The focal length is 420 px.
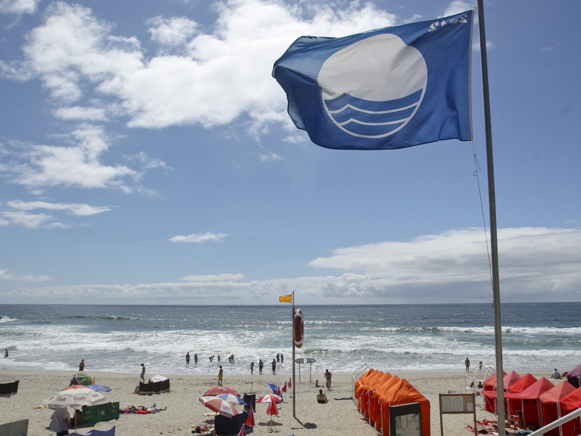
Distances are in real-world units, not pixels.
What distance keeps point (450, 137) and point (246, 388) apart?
2354 cm

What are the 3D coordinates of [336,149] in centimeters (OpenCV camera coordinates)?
(72, -107, 658)

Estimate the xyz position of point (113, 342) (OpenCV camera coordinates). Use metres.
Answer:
(-22.47, 15.96, 54.46)

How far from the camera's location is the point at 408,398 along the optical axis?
1313 centimetres

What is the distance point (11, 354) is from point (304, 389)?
109 feet

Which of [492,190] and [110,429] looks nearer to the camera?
[492,190]

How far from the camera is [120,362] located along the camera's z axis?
3847 centimetres

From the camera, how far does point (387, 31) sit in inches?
249

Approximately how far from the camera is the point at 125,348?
48341 millimetres

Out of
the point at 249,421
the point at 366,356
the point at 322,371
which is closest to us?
the point at 249,421

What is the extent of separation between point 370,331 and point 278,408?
53561 millimetres

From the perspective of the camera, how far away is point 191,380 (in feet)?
92.6

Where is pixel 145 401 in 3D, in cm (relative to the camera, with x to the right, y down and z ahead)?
(-727, 923, 2131)

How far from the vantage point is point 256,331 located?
72528 millimetres

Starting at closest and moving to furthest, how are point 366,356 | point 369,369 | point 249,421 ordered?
point 249,421 < point 369,369 < point 366,356

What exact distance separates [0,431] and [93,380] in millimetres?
11461

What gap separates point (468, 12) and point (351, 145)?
7.94 ft

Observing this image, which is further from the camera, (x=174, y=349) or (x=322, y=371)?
(x=174, y=349)

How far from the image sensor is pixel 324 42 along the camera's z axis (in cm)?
674

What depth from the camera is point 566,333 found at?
60.2 metres

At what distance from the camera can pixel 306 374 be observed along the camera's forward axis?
1222 inches

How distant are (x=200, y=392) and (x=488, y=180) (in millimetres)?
22534

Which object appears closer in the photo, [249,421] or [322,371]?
[249,421]
